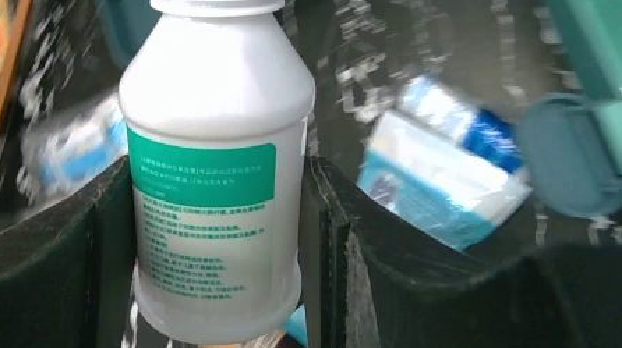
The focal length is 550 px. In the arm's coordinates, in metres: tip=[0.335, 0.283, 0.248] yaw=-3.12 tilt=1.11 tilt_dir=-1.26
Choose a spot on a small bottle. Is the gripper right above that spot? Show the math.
Small bottle: at (215, 92)
Where the gripper would land: (398, 178)
Gap right in the picture ≈ 0.020 m (as if seen from straight overhead; perspective puts the point's pixel left of the landing spot)
Gap up in the picture ≈ 0.014 m
Picture right, in the arm's axes = (cos(yaw), sin(yaw)) = (cos(-3.12), sin(-3.12)) = (-1.000, -0.022)
Picture up, in the arm's axes = (-sin(yaw), cos(yaw)) = (0.022, -1.000)
Move = gap right × picture right + gap up × picture up = 0.020 × (-1.000, -0.022) + 0.014 × (0.022, -1.000) = (-0.020, -0.014) m
Target = tip + move = (0.335, 0.283) + (-0.020, -0.014) = (0.315, 0.269) m
Length of the move = √((-0.020)² + (-0.014)²) = 0.024 m
Lined up (within 0.02 m)? 0.024 ≥ 0.02, so no
